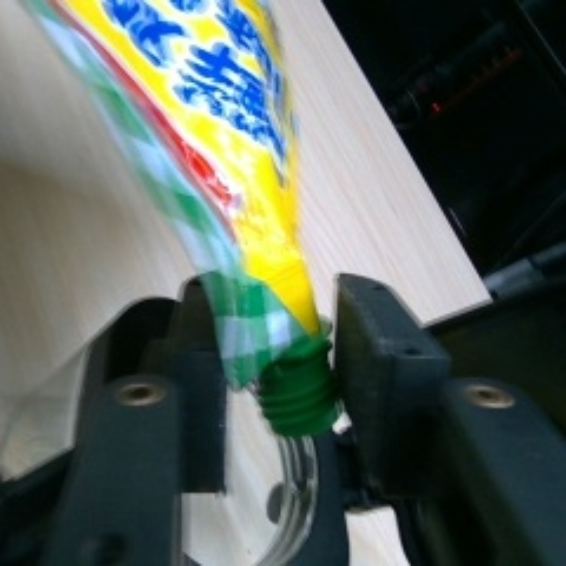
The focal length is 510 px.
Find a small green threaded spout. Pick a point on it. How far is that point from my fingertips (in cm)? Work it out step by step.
Where the fingertips would meet: pixel (277, 312), depth ≈ 11.2 cm
Small green threaded spout: pixel (298, 395), depth ≈ 9.2 cm
Ahead = object depth - fingertip depth = 9.2 - 11.2 = -2.0 cm
Right of the fingertips ≈ 0.2 cm
Down from the fingertips ≈ 1.4 cm
Straight-line distance = √(ahead² + right² + down²) = √((-2.0)² + 0.2² + 1.4²) = 2.4 cm
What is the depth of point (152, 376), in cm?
7.5
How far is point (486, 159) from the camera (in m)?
1.736
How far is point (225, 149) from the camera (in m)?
0.082
